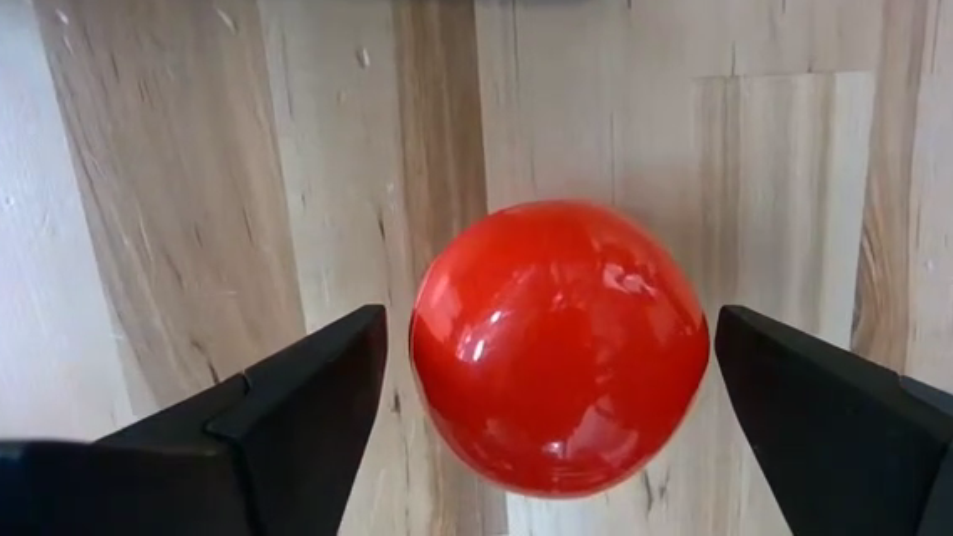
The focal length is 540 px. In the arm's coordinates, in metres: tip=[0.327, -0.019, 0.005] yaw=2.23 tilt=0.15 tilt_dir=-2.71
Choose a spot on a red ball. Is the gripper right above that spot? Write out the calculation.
Red ball: at (558, 349)
Going straight down, the gripper lands at: (564, 334)
Offset right in the image ≈ -0.003 m
Offset up in the image ≈ 0.006 m (measured in the arm's xy plane; from this camera angle, the point appears below the landing spot)
Image right, in the arm's axes = (cos(yaw), sin(yaw)) = (cos(2.23), sin(2.23)) = (-0.612, 0.790)
Image up, in the arm's axes = (-sin(yaw), cos(yaw)) = (-0.790, -0.612)
Move = offset right * image right + offset up * image up = -0.003 * (-0.612, 0.790) + 0.006 * (-0.790, -0.612) = (-0.003, -0.006) m
Goal = tip + move = (0.327, -0.019) + (-0.003, -0.006) = (0.324, -0.025) m
Distance to move = sqrt((-0.003)^2 + (-0.006)^2) = 0.007 m
Lined up (within 0.02 m)? 0.007 < 0.02, so yes
